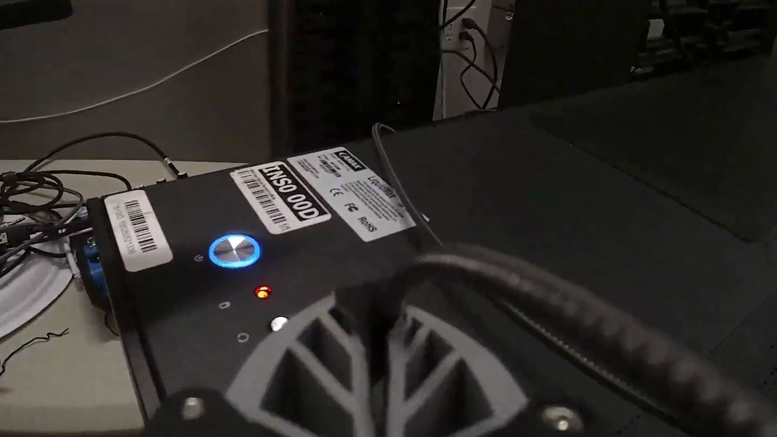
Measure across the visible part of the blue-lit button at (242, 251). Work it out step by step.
True size ≈ 1.8 cm
Edges: (208, 251), (261, 251)
Size in the image = 261 - 208 = 53 px
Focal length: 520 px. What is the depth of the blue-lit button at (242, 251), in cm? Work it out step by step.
Distance = focal length · true size / size in the image = 520 · 1.8 / 53 = 17.7 cm
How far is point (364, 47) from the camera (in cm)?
102.3
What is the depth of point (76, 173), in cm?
63.4
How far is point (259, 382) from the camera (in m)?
0.08
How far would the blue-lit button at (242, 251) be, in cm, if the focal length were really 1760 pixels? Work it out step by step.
Distance = focal length · true size / size in the image = 1760 · 1.8 / 53 = 59.8 cm
